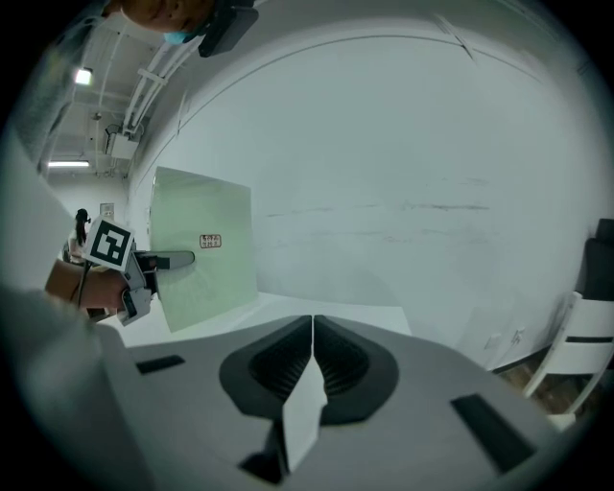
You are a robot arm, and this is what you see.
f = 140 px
[request] Estimate how far from the lens point x=268, y=122 is.
a: 64 centimetres b: 35 centimetres c: 19 centimetres d: 115 centimetres
[reply] a: 64 centimetres
[request] I want to know how far point x=302, y=305 is from the camera.
a: 25 centimetres b: 46 centimetres c: 14 centimetres
[reply] b: 46 centimetres
[request] What's the depth of point x=289, y=290 in this frame?
a: 46 centimetres b: 74 centimetres
[reply] b: 74 centimetres
